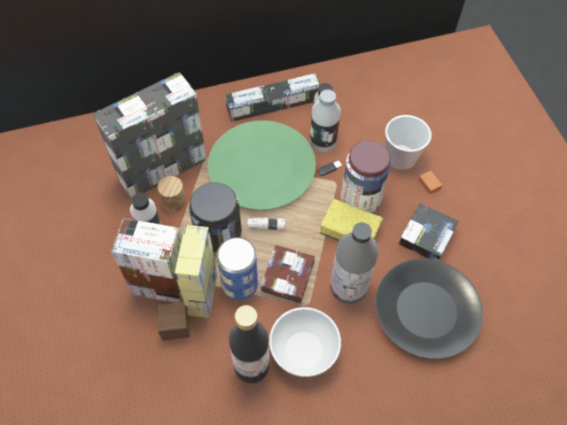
Which is nearer to the camera, would you say: the bottle located at 249,346 or the block located at 430,182?
=> the bottle
Measure how far the jar located at 216,212 and the surface at 243,359 are from each other. Measure in centimeters. Roughly is fine. Write numbers in words.
=> twenty-seven centimetres
How far is the jar located at 216,212 from where the picture was taken? Measure in centimeters. Roughly is fine. Write numbers in words.
=> one hundred ten centimetres
the depth at the box located at 153,134? Measure in centimeters. Roughly is fine. Write numbers in words.
=> one hundred thirteen centimetres
Say which is nearer to the lens: the surface at 331,139 or the surface at 243,359.
=> the surface at 243,359
Estimate the camera's range to the surface at 368,217. Measure in centimeters. Roughly is fine. Write numbers in words.
=> one hundred nineteen centimetres
How much deeper does the surface at 283,197 sit in the image than the surface at 208,270? Measure in centimeters. Roughly is fine. Write numbers in words.
=> eighteen centimetres
Need depth of the surface at 184,318 from the camera. Measure in centimeters. Roughly is fine. Write numbers in words.
=> one hundred seven centimetres
